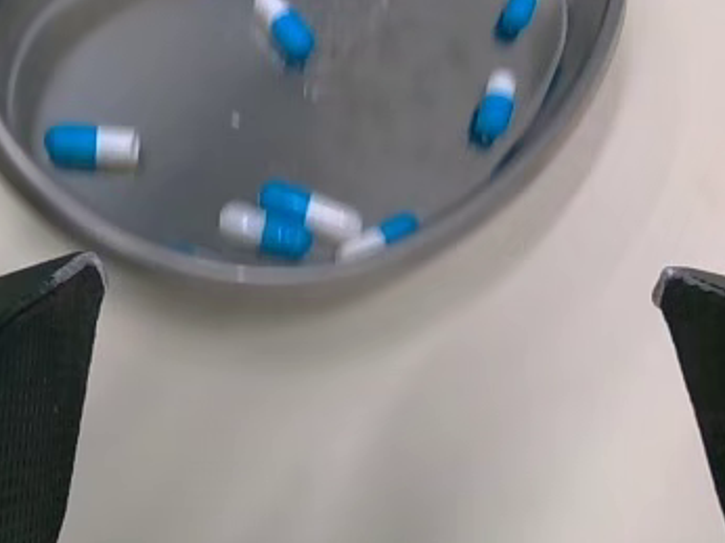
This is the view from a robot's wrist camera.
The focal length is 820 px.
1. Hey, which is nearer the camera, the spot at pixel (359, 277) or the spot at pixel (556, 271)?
the spot at pixel (359, 277)
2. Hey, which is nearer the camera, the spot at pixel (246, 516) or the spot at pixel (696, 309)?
the spot at pixel (696, 309)
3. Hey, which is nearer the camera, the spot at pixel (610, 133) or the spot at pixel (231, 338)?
the spot at pixel (231, 338)
